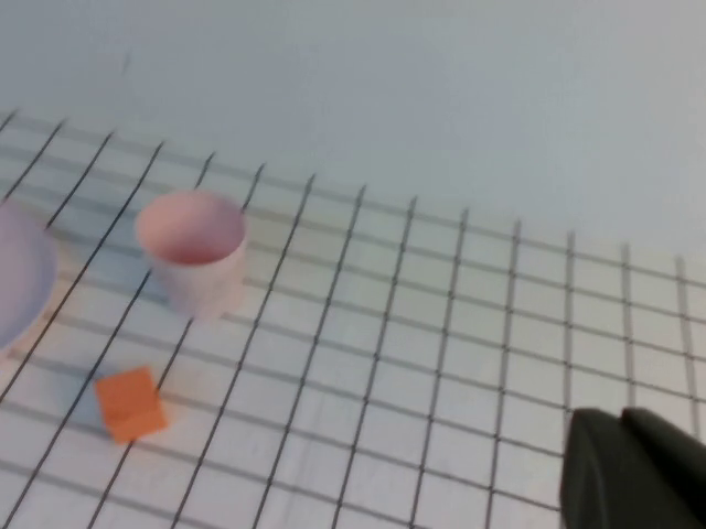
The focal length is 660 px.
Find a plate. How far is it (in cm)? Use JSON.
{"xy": [28, 250], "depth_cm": 54.4}
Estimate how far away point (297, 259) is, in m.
0.574
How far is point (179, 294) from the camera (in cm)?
50.7
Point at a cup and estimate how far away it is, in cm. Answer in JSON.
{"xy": [190, 231], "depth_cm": 52.6}
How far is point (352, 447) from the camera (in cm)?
48.4
